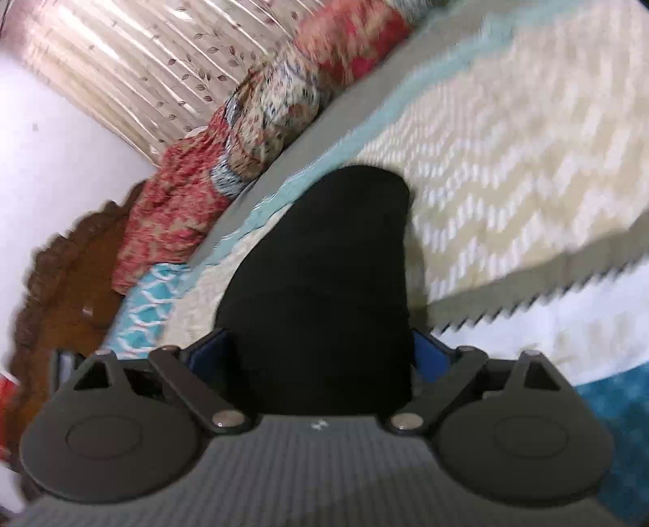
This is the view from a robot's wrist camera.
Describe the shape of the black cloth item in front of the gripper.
Elongated with a rounded top end
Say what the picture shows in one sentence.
The picture shows a gripper facing a black cloth item on a bed with a patterned bedspread, with a carved headboard and a curtain in the background.
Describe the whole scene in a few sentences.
A tilted view shows a bed covered with a patterned bedspread, with a black cloth item lying on it in front of a dark gripper. A rolled bundle of red and multicolored patterned fabric lies along the far side of the bed, near a light curtain with a leafy pattern. A carved brown wooden headboard and a pale wall are visible on the left.
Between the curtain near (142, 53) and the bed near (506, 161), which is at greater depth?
the curtain
